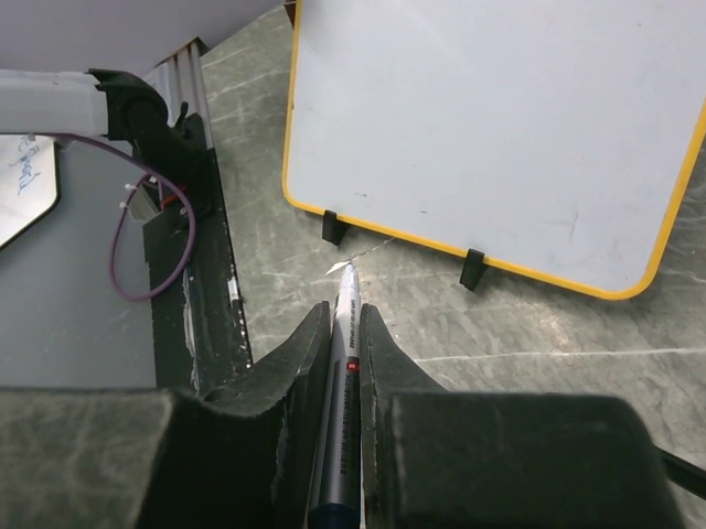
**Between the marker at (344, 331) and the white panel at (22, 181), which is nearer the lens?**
the marker

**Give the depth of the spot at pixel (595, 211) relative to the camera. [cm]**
29.6 cm

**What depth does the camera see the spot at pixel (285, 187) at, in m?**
0.470 m

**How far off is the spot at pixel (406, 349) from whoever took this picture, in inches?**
14.7 in

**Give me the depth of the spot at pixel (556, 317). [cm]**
33.6 cm

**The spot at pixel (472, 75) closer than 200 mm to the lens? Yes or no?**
no

